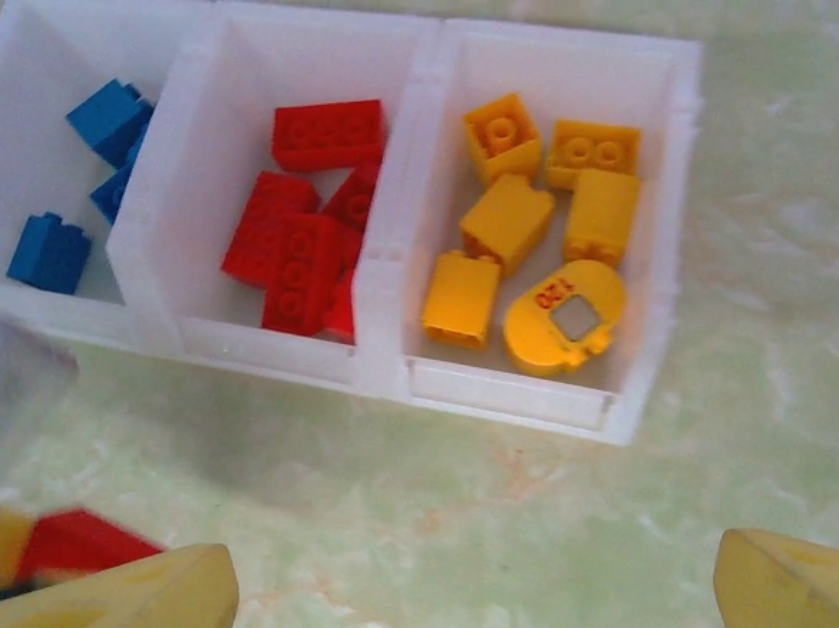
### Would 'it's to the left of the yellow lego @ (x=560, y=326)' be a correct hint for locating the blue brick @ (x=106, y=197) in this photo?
yes

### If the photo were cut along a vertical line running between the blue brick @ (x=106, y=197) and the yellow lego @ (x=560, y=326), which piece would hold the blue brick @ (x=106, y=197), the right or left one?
left

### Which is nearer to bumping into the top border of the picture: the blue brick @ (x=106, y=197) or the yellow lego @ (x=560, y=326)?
the blue brick

